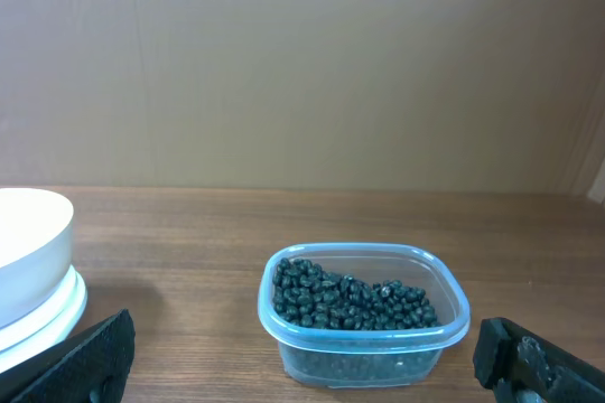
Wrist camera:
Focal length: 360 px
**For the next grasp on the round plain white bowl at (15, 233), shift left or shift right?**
left

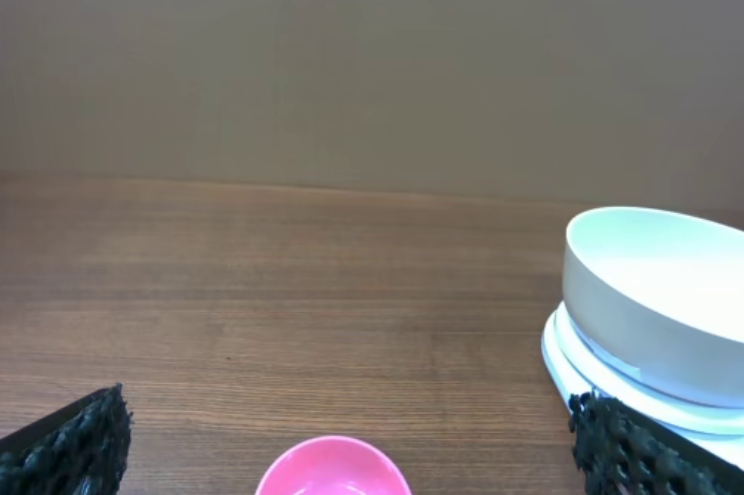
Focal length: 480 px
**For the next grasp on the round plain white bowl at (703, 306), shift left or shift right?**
right

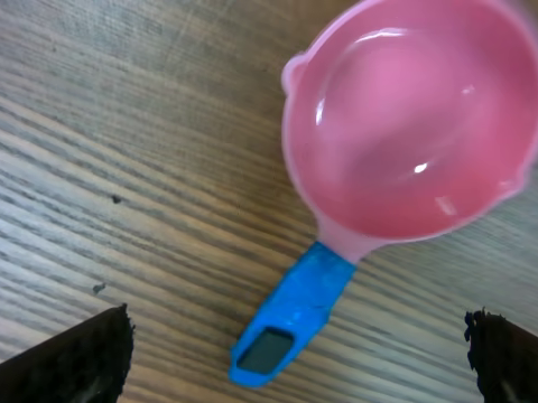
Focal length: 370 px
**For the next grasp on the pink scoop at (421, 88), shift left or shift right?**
right

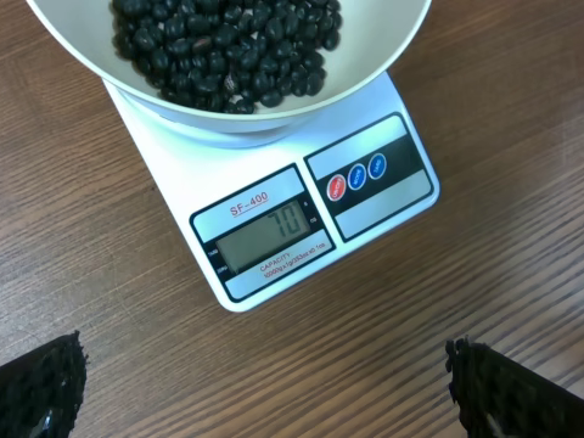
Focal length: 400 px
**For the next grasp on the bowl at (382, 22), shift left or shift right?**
right

